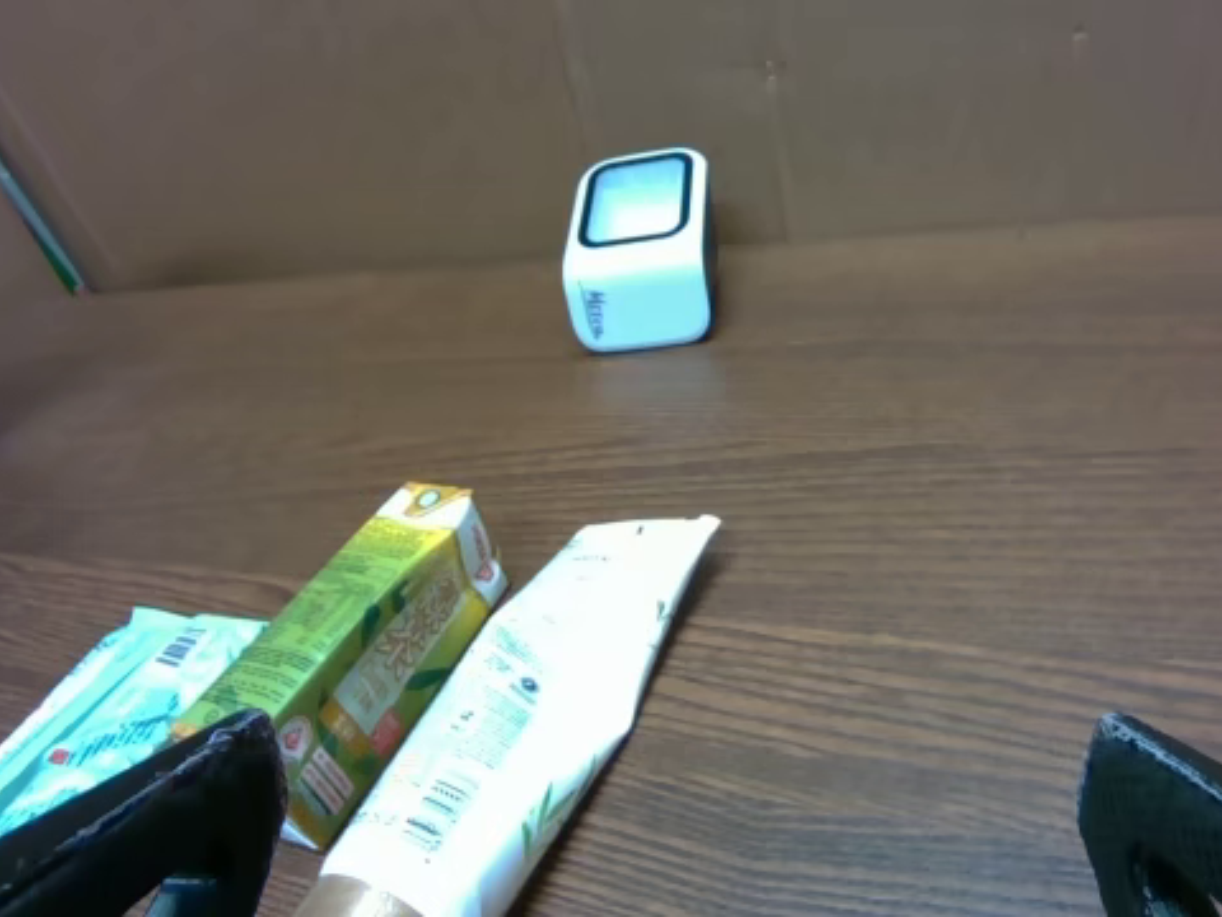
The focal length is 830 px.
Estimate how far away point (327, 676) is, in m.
0.28
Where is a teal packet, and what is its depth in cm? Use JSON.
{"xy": [92, 729], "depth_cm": 31.8}
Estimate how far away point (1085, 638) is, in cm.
29.2
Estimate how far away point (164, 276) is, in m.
0.89
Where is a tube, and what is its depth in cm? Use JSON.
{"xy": [523, 727], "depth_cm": 27.2}
